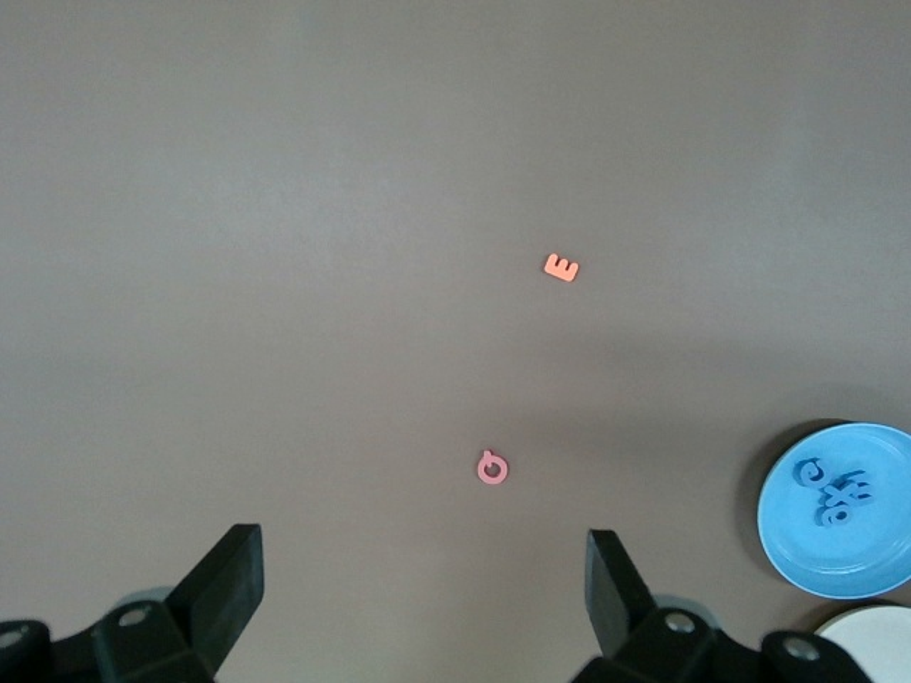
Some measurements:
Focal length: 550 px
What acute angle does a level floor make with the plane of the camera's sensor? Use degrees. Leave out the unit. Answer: 8
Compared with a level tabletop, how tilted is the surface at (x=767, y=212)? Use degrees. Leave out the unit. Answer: 0
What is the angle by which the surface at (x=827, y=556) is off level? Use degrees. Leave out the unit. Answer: 2
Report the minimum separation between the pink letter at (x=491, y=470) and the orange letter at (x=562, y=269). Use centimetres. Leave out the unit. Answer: 20
